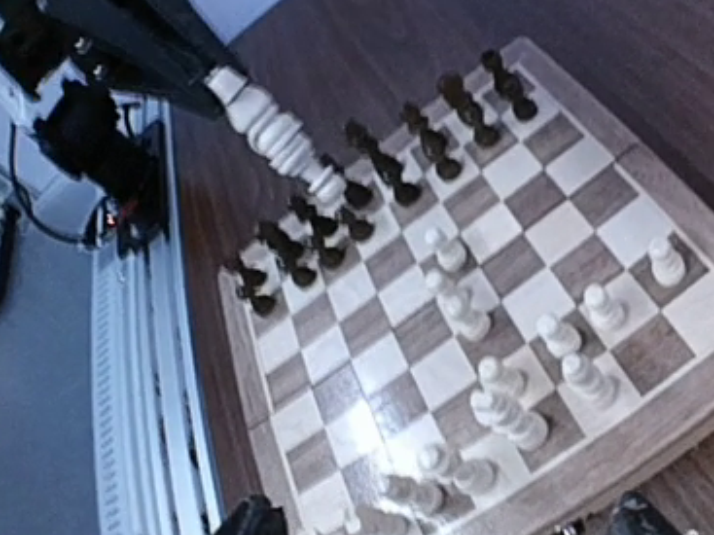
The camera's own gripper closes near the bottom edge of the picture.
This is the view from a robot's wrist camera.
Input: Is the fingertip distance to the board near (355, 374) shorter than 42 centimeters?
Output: yes
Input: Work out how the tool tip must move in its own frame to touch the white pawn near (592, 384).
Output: right: 6.6 centimeters, down: 10.1 centimeters and forward: 14.5 centimeters
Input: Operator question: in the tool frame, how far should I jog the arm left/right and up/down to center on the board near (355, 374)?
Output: left: 4.6 centimeters and down: 16.2 centimeters
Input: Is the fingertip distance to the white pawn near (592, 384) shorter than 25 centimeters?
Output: yes
